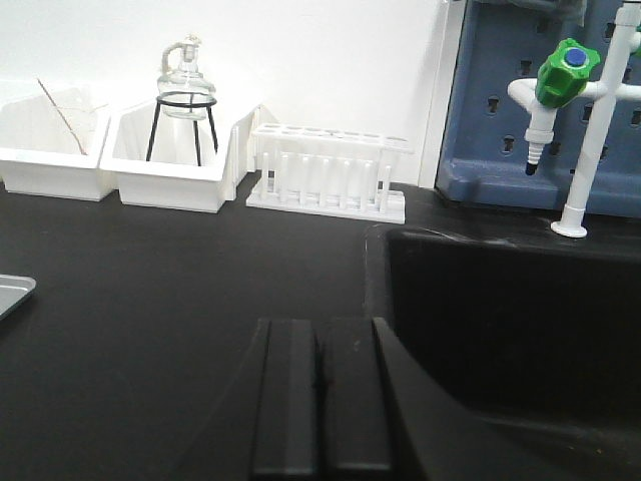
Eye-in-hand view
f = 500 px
With respect to the camera, is the green knob moved farther or closer when it's brought to the black sink basin near x=526, y=331? Farther.
Which lateral direction should the black sink basin near x=526, y=331 be displaced in so that it is horizontally centred in the frame, the camera remaining stationary? Left.
In this gripper camera view, is the green knob narrow enough to fit between fingers that open to 7.4 centimetres? Write 1 for yes and 0 for no. 1
If the robot picked up the green knob and carried it to the blue pegboard near x=508, y=40, would that object end up farther from the camera or closer to it than where it started? Farther.
With respect to the picture, does the green knob head down or up to reach the black sink basin near x=526, y=331? Down.
Please say which way the green knob must be moved horizontally for it to be centred in this photo. Left.
Does the blue pegboard near x=508, y=40 have to move left or right to be centred horizontally in the picture? Left.
